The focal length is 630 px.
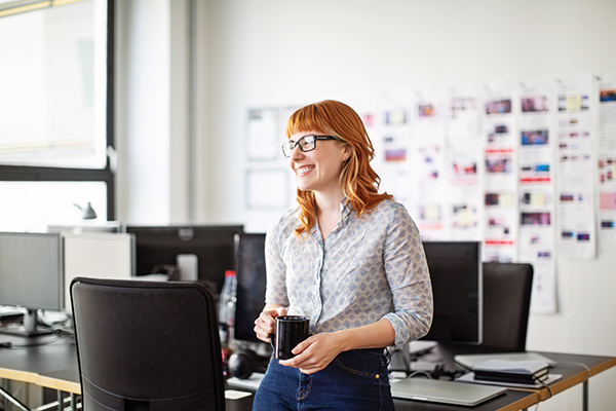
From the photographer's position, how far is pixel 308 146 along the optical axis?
1485 millimetres

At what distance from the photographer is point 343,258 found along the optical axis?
4.73ft

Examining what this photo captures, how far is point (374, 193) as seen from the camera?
150 centimetres

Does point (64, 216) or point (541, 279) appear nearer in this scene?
point (541, 279)

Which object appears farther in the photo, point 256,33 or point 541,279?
point 256,33

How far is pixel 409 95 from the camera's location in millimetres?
3625

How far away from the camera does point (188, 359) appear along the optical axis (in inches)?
51.3

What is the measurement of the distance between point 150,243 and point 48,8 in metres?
2.17

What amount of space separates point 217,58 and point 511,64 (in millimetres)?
1980

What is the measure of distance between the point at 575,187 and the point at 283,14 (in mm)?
2072

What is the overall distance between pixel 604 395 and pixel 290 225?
92.2 inches

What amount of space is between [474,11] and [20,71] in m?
2.67

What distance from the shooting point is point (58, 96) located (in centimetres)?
402

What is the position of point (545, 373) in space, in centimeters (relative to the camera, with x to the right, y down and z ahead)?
(74, 52, 197)

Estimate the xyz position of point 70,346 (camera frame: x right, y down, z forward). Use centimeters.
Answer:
(-93, 55, 249)

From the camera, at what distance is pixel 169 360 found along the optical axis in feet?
4.28

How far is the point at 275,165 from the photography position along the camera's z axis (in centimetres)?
407

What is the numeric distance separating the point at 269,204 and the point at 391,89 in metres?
1.07

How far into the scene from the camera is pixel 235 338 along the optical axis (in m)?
2.18

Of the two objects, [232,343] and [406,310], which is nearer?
[406,310]

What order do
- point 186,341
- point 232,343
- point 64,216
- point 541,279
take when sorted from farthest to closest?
point 64,216, point 541,279, point 232,343, point 186,341

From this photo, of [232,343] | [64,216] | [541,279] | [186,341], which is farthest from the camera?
[64,216]

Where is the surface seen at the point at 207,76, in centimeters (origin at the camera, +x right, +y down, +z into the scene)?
(-69, -89, 436)
